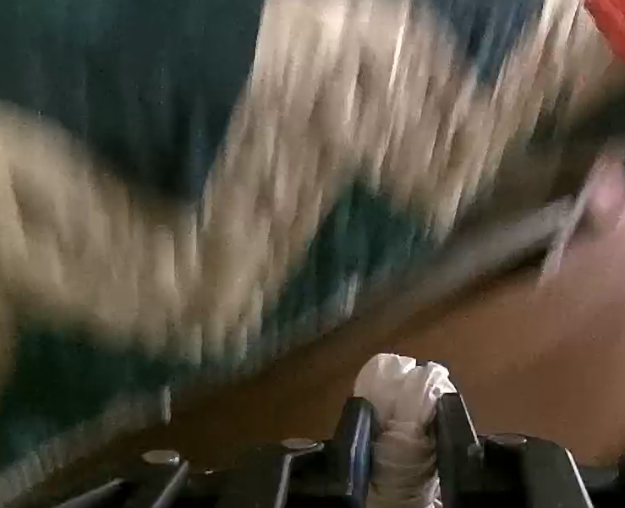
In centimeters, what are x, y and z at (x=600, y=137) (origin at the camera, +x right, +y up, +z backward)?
(21.6, 9.0, -44.0)

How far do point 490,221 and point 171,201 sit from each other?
13.74 inches

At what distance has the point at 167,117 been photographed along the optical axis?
8.09 inches

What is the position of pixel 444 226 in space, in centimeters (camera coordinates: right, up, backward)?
(7.6, 1.6, -36.2)

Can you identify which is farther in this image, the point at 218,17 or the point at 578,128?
the point at 578,128

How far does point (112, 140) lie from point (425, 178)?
0.160 m

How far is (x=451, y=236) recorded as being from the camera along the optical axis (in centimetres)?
50.1

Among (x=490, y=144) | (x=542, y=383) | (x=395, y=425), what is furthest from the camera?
(x=542, y=383)

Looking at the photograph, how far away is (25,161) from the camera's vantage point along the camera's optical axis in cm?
18.8

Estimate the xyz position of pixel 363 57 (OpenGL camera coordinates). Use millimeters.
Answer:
(18, 75, -232)

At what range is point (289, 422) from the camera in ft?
1.682

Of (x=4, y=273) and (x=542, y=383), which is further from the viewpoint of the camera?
(x=542, y=383)

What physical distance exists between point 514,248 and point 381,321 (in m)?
0.134

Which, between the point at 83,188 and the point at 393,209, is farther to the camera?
the point at 393,209

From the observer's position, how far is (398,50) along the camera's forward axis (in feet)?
0.778

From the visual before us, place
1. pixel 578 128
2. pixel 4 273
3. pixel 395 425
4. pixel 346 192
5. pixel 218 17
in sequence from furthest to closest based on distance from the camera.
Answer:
pixel 578 128 → pixel 346 192 → pixel 218 17 → pixel 4 273 → pixel 395 425

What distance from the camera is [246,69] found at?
0.701 feet

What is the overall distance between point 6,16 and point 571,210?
478mm

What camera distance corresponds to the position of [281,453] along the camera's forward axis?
0.318 feet

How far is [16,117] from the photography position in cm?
19.8

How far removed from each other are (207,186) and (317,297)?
120 mm

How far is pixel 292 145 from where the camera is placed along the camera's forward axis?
23.9 cm

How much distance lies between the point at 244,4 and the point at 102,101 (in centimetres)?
7.1
